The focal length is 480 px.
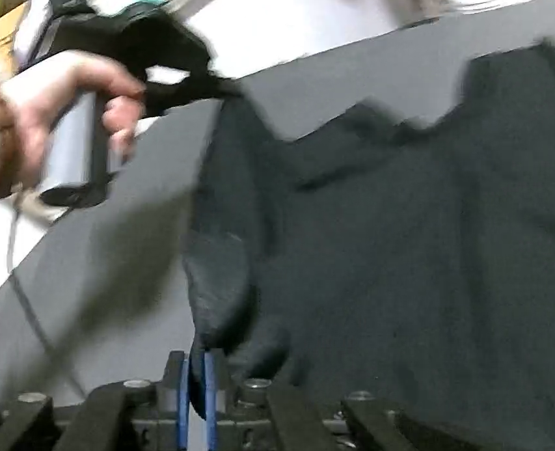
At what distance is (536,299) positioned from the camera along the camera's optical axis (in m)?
0.21

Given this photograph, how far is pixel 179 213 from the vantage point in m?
0.46

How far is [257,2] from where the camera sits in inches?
44.39

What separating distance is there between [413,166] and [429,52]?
0.616ft

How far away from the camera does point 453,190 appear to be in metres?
0.29

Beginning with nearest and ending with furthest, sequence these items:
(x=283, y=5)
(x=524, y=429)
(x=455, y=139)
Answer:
1. (x=524, y=429)
2. (x=455, y=139)
3. (x=283, y=5)

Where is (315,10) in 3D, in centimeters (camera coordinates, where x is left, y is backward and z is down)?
(-12.6, -131.2, -62.1)

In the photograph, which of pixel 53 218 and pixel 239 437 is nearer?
pixel 239 437

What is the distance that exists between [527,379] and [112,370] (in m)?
0.28

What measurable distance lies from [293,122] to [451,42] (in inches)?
7.25

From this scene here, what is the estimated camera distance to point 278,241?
0.34m

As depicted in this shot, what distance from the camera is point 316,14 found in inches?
51.87

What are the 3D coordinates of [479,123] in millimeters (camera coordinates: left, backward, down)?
(-148, -324, -73)

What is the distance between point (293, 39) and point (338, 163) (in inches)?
37.83

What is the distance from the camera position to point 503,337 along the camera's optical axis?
0.671 feet

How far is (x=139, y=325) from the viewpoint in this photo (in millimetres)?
354

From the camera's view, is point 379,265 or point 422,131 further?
point 422,131

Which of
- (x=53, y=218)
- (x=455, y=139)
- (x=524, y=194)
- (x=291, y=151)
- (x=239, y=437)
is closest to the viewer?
(x=239, y=437)

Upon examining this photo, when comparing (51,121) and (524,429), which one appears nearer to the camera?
(524,429)

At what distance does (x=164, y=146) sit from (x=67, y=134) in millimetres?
379

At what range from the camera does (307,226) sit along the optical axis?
341 mm

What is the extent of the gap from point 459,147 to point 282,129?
0.688 ft

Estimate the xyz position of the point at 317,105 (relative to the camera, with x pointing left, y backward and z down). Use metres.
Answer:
(-0.042, -0.483, -0.121)
